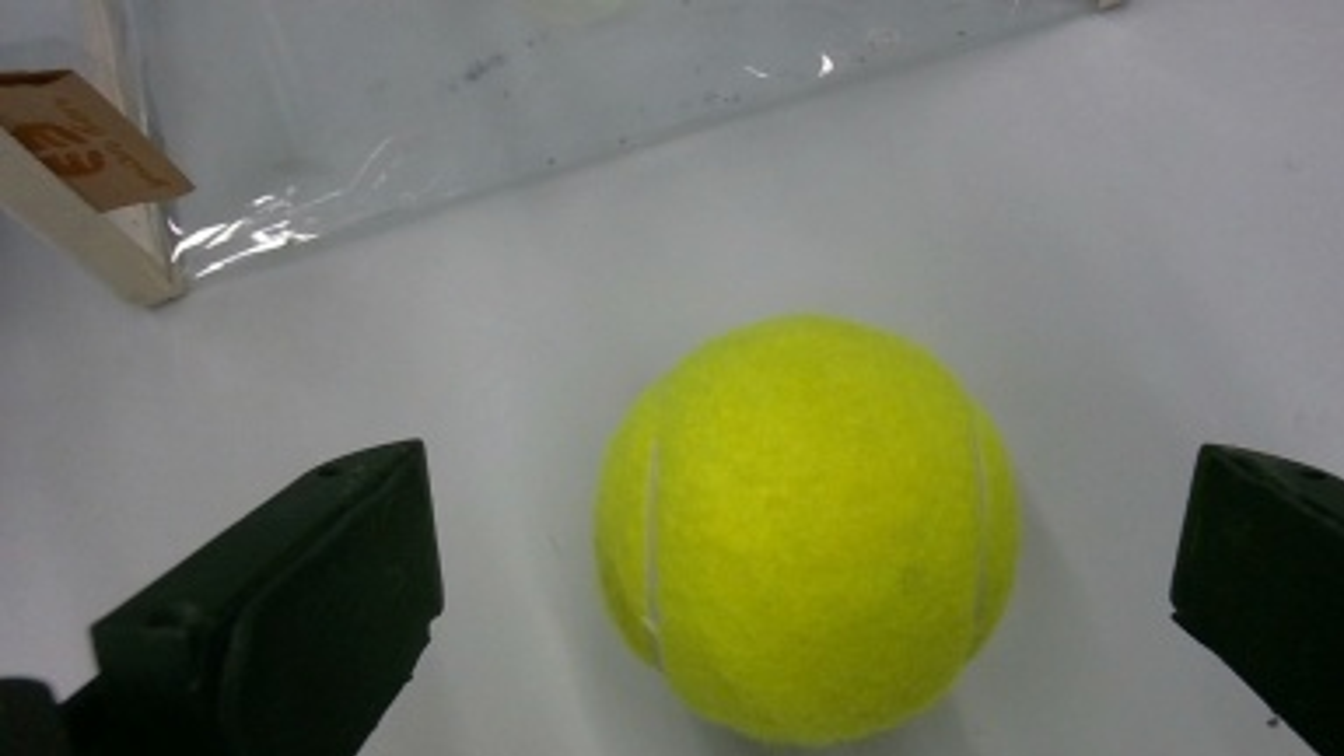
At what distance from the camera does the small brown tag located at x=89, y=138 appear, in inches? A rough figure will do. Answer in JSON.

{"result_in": 5}

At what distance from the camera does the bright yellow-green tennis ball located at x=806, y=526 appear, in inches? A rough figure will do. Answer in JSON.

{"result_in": 4}

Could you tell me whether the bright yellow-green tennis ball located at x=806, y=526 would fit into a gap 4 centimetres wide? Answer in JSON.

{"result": false}

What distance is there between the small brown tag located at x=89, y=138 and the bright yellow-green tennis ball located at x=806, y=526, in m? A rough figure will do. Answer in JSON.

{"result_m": 0.15}

